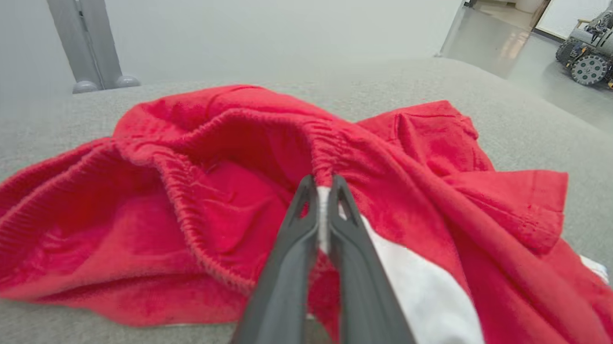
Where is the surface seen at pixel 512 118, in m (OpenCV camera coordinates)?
(0.270, -0.070, 0.358)

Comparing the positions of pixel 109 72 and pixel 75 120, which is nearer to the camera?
pixel 75 120

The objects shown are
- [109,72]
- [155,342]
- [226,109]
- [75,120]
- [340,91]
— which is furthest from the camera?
[109,72]

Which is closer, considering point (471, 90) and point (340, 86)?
point (340, 86)

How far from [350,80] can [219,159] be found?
0.243 meters

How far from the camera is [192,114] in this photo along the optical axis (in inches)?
5.80

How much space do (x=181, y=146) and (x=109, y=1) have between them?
474mm

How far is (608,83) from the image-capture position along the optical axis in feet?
6.415

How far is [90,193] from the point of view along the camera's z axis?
0.142 meters

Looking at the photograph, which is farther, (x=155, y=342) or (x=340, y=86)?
(x=340, y=86)

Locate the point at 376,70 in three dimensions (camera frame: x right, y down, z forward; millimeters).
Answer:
(98, -141, 389)

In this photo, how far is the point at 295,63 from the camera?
2.336 feet

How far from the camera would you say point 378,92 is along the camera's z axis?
0.330 meters

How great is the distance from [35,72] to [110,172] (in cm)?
48.9

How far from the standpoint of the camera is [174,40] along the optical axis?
0.533 meters

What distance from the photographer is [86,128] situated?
199 mm

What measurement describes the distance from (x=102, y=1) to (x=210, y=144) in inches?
18.95

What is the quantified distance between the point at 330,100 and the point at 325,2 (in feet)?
1.596

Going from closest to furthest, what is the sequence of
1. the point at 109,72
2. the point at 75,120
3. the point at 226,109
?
the point at 226,109 → the point at 75,120 → the point at 109,72

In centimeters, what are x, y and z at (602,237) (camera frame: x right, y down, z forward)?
(25.0, 5.5, 22.2)

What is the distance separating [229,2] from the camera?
1.773ft

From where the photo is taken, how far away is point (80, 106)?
0.218m
